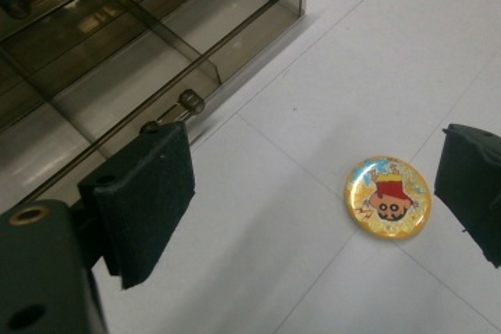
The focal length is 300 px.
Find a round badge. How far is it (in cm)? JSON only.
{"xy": [386, 192], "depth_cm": 15.2}
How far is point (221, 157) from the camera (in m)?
0.165
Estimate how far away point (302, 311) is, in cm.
13.7
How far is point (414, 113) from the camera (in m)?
0.177
